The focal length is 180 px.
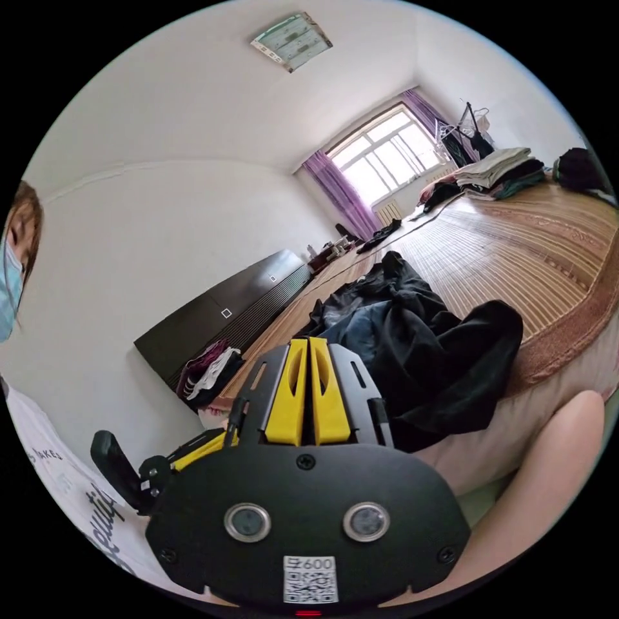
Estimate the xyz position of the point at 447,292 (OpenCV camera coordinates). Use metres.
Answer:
(0.287, -0.052, 0.307)

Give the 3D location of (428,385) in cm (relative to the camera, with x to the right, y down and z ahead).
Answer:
(13.6, 7.7, 16.9)

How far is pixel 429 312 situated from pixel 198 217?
2129 mm

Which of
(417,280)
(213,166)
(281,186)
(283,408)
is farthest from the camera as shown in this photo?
(281,186)

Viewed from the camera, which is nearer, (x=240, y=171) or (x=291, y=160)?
(x=240, y=171)

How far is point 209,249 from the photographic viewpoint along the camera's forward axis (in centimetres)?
153.5

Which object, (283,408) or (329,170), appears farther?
(329,170)

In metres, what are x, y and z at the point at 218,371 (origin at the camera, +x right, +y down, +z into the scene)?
(-0.430, 0.256, 0.783)

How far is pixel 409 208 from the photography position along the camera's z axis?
10.315ft

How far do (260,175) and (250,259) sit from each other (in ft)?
6.952

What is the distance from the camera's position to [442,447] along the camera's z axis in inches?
5.12

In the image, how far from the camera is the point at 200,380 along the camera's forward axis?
0.733m

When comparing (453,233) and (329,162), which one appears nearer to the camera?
(453,233)

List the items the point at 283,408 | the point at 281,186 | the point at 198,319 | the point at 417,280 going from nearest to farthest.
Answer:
1. the point at 283,408
2. the point at 417,280
3. the point at 198,319
4. the point at 281,186

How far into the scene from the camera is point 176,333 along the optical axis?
1.069 metres

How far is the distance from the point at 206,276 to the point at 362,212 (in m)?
3.546

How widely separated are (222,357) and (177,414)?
0.602 metres

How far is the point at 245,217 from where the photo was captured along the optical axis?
2.024 metres

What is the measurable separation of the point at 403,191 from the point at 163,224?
168.85 inches

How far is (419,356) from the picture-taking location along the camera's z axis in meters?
0.196

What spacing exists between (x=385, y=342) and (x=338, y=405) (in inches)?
8.72

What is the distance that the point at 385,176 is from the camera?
3.060 m

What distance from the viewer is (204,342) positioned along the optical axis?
1.174 metres
